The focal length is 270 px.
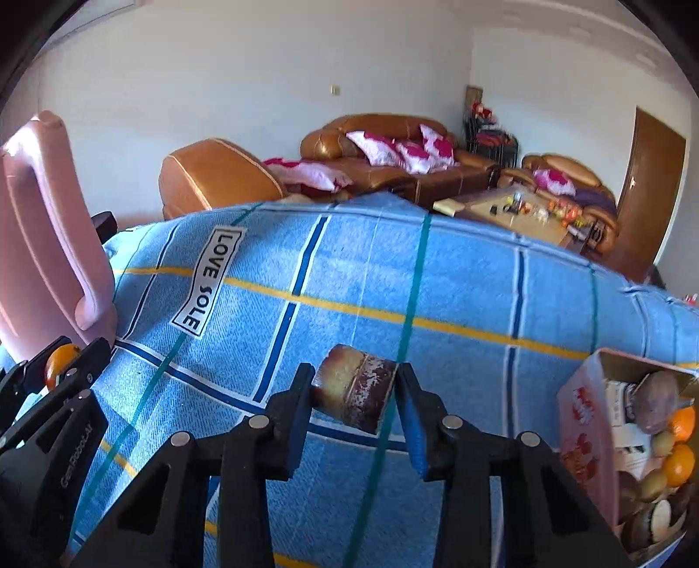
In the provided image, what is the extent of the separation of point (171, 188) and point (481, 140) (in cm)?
352.1

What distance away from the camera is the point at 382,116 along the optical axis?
7.078 feet

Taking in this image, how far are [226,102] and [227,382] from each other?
216.1cm

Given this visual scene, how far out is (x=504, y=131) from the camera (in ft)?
9.030

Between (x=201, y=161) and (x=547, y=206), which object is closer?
(x=201, y=161)

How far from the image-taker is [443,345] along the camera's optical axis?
0.165 m

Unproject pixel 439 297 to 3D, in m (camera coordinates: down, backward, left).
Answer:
(-0.002, -0.175, -0.058)

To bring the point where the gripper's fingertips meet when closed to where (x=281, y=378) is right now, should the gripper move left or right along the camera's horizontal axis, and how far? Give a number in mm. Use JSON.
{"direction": "left", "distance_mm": 46}

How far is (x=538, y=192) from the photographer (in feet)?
7.114

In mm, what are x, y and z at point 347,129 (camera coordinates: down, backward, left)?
(-1456, -1959, 44)

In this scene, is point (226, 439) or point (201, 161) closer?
point (226, 439)

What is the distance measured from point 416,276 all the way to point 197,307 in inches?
6.62

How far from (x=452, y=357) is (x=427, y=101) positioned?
3.594 meters

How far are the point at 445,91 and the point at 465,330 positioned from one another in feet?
12.994

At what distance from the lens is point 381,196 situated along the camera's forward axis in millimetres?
1308

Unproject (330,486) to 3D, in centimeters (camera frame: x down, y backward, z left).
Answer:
(9.5, -11.4, 1.1)

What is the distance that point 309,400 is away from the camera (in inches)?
3.85

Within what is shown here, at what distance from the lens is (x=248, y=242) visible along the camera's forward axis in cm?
20.1

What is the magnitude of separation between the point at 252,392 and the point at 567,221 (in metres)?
1.897

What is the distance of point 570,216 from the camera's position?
4.142 ft

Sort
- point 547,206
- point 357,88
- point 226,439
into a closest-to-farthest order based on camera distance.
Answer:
point 226,439 < point 547,206 < point 357,88

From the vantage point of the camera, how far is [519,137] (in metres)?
2.770

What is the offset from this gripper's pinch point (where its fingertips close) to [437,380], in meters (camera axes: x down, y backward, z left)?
(0.013, -0.026, -0.052)

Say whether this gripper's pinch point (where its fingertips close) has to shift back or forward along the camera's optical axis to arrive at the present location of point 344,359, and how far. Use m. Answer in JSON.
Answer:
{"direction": "back", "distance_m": 0.026}

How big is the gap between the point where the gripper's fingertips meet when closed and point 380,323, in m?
0.052

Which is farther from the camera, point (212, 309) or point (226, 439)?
point (212, 309)

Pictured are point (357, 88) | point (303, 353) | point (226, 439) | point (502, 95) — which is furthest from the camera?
point (502, 95)
